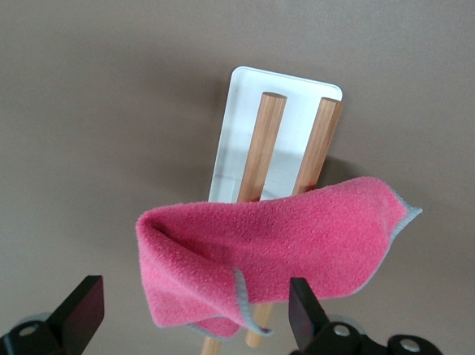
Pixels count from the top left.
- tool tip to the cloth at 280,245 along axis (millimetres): 44
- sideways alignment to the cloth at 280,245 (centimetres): right by 5.2
